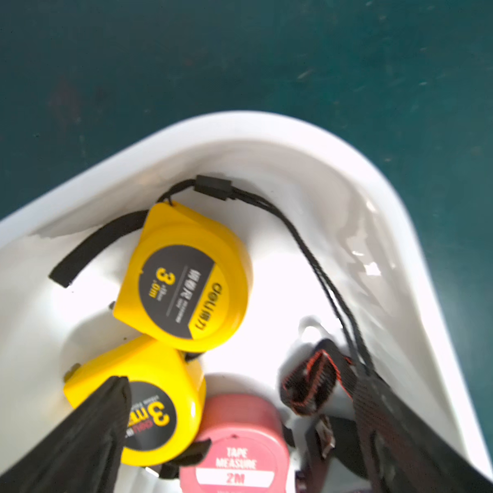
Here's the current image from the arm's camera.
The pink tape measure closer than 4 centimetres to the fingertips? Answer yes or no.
no
